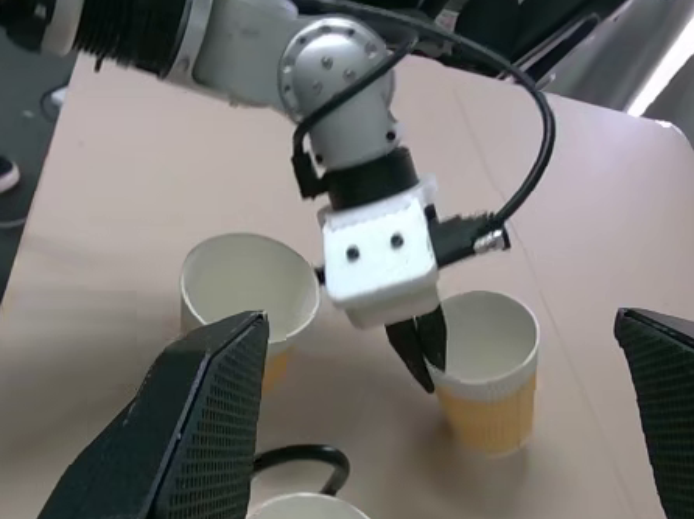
Determine the physical width of the tan paper cup at pixel (484, 386). Give it in centimetres. Digits only. 6.1
From the image, estimate how long the tan paper cup at pixel (484, 386) really is. Give it in centimetres. Digits only. 10.1
